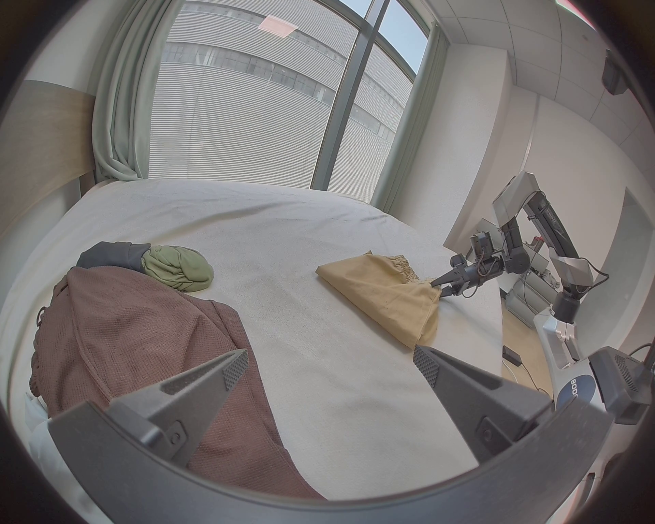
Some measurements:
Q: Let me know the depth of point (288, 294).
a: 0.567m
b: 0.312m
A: b
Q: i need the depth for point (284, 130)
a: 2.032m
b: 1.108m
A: b
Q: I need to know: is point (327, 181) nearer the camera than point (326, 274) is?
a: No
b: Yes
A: a
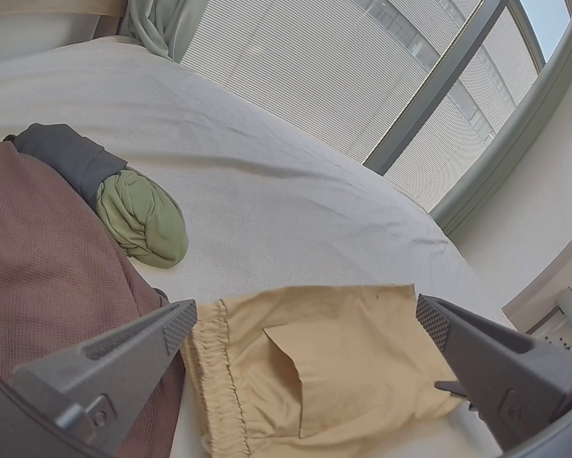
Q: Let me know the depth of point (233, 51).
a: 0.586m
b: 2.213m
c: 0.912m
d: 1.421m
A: c
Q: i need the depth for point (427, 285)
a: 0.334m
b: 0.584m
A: b
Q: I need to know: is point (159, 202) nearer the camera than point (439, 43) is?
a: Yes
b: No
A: a
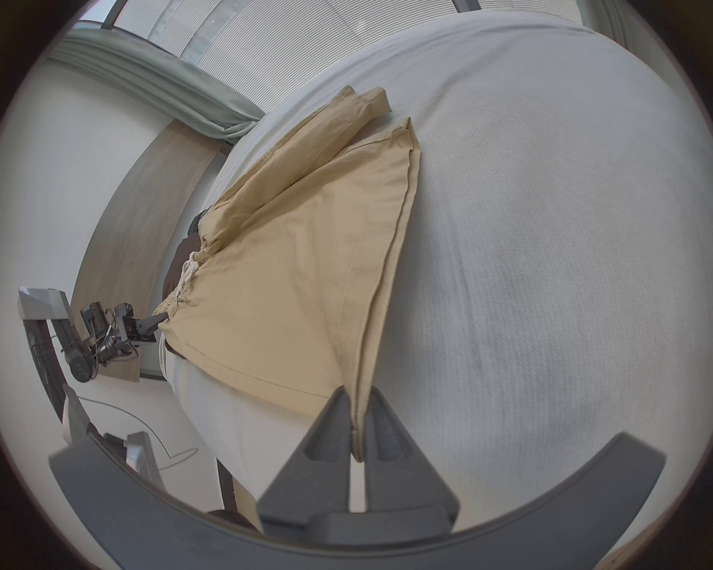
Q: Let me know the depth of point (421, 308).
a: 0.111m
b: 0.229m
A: a
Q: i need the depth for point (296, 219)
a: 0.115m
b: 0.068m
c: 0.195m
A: c
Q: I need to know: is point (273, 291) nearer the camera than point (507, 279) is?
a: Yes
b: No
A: b
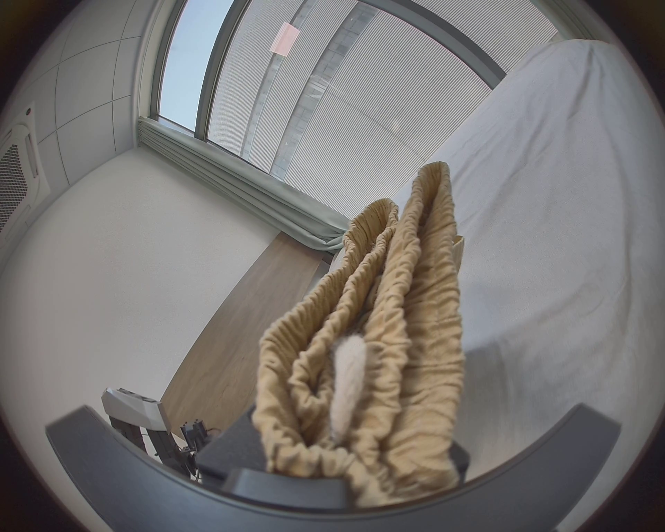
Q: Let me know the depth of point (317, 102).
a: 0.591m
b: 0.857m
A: b
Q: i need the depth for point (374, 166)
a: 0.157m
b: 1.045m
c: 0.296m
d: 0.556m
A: b
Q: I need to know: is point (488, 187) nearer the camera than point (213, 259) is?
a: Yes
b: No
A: a
